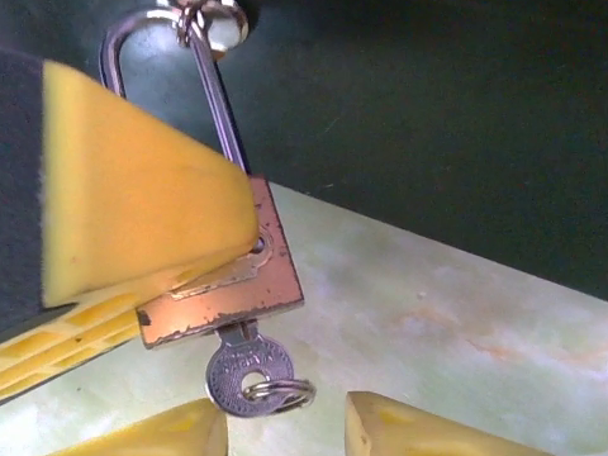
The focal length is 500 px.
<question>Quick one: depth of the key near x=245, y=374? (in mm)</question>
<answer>90mm</answer>
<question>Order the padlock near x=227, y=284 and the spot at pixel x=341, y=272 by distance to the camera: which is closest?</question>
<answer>the padlock near x=227, y=284</answer>
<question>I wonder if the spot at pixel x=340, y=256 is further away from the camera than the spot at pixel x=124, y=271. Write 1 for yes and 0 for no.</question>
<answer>1</answer>
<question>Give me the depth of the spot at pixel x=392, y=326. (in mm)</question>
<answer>158mm</answer>
